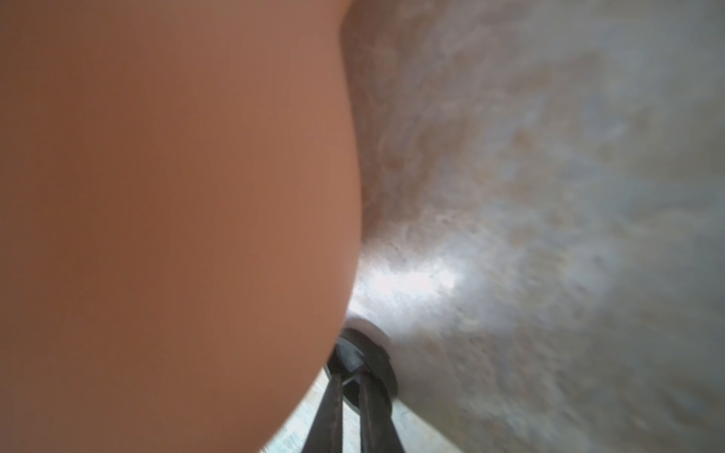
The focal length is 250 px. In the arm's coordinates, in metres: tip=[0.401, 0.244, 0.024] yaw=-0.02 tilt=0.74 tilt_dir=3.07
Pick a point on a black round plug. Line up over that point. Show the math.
Black round plug: pixel (378, 361)
Spot straight below the gripper: (352, 385)
Gap right in the picture ≈ 0.008 m
Gap up in the picture ≈ 0.013 m
Picture right, in the arm's axes = (cos(yaw), sin(yaw)) = (cos(-0.02), sin(-0.02)) = (1.000, -0.020)
Picture up, in the arm's axes = (-sin(yaw), cos(yaw)) = (0.020, 1.000)
Move = gap right × picture right + gap up × picture up = 0.008 × (1.000, -0.020) + 0.013 × (0.020, 1.000) = (0.008, 0.013) m
Target = tip + move = (0.401, 0.244) + (0.008, 0.013) = (0.409, 0.257) m
Distance to move = √(0.008² + 0.013²) = 0.015 m
Lined up to begin with (within 0.02 m)? 0.015 < 0.02, so yes
